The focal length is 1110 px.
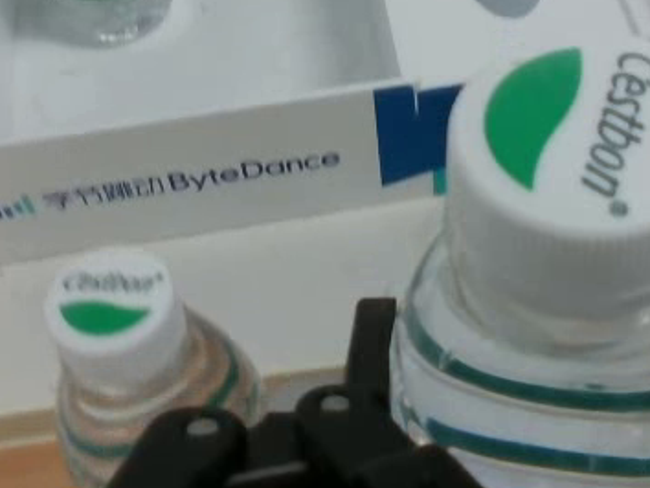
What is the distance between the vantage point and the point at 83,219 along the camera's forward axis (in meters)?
0.488

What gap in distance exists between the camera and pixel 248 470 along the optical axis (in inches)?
5.56

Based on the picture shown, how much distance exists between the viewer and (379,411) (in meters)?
0.144

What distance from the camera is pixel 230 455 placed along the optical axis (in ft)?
0.454

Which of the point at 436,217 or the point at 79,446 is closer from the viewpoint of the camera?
the point at 79,446

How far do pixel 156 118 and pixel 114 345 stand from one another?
20.3 centimetres

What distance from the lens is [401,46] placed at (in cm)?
46.8

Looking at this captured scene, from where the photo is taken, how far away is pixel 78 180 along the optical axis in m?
0.466

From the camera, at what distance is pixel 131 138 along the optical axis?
1.476ft

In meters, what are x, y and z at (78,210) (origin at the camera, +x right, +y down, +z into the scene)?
(-0.106, -0.015, 0.482)

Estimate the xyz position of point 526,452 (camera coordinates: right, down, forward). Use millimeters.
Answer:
(29, 30, 160)

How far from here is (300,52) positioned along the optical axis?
22.25 inches

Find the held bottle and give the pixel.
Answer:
(579, 314)

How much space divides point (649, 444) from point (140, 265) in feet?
0.485

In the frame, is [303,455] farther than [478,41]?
No

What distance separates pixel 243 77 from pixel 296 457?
431 mm

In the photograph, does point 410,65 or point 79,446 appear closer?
point 79,446

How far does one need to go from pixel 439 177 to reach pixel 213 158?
0.104 metres
